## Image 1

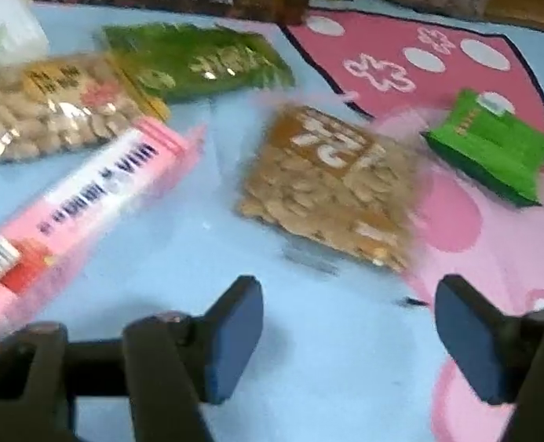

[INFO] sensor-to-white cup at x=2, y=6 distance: 9.5 inches
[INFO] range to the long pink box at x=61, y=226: 7.5 inches
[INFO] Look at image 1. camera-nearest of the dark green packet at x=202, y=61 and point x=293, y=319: point x=293, y=319
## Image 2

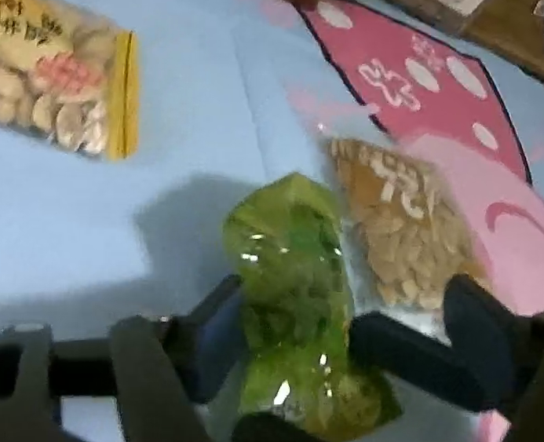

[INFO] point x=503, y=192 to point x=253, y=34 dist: 6.9 inches
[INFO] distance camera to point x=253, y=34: 10.7 inches
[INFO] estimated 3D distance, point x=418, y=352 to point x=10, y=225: 4.9 inches
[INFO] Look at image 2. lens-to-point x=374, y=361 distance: 7.3 inches
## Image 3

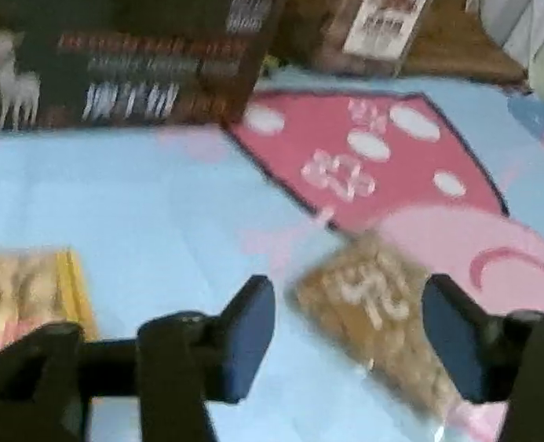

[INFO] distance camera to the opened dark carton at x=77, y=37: 9.6 inches
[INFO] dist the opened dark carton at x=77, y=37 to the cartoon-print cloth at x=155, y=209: 3.4 inches
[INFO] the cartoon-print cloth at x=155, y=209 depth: 10.3 inches
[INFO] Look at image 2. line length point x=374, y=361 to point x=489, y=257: 4.9 inches
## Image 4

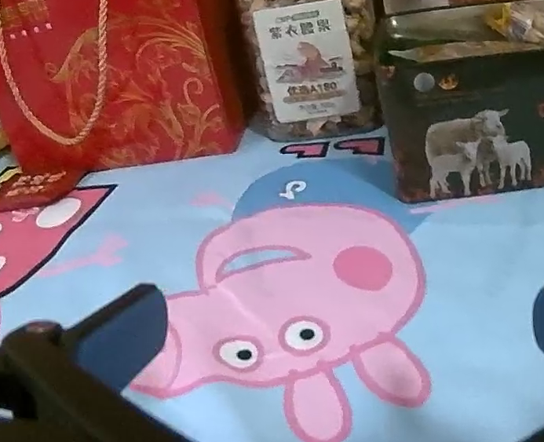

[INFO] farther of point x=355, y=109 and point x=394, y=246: point x=355, y=109
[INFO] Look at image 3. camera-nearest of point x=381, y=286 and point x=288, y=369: point x=288, y=369
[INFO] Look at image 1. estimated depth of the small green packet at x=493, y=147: 11.6 inches
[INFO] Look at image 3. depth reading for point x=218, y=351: 3.9 inches
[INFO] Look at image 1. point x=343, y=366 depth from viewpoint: 8.0 inches
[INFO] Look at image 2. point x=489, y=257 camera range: 11.0 inches
